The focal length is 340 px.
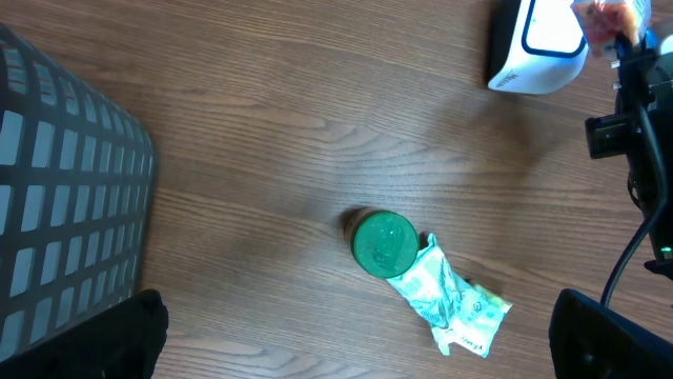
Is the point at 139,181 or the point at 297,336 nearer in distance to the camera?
the point at 139,181

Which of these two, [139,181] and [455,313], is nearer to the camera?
[139,181]

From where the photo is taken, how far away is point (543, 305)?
43.5cm

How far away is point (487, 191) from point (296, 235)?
9.66 inches

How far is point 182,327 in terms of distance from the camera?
1.316 feet

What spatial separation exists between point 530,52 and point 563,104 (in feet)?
0.38

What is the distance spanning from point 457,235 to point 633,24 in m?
0.26

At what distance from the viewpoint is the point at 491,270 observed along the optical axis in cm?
43.0

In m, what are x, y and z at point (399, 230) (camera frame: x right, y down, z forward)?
(0.059, 0.038, 0.332)

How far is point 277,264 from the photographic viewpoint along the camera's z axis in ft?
1.34

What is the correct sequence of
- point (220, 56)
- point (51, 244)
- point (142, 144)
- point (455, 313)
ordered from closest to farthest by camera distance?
1. point (51, 244)
2. point (142, 144)
3. point (455, 313)
4. point (220, 56)

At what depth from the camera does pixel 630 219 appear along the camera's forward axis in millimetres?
445

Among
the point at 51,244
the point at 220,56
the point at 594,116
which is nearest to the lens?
the point at 51,244

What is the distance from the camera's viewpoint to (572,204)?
1.439 ft

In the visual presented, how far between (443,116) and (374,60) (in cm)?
10.9

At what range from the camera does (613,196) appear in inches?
17.44

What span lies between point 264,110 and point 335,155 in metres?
0.10

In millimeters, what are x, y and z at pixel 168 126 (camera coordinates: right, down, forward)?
(-200, -75, 401)

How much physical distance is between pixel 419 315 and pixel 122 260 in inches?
13.07

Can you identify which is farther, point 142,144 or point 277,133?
point 277,133

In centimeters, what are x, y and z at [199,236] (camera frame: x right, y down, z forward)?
(-16.4, 5.4, 40.3)

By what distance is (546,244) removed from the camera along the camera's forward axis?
17.15 inches

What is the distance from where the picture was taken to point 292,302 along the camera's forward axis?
41.1cm
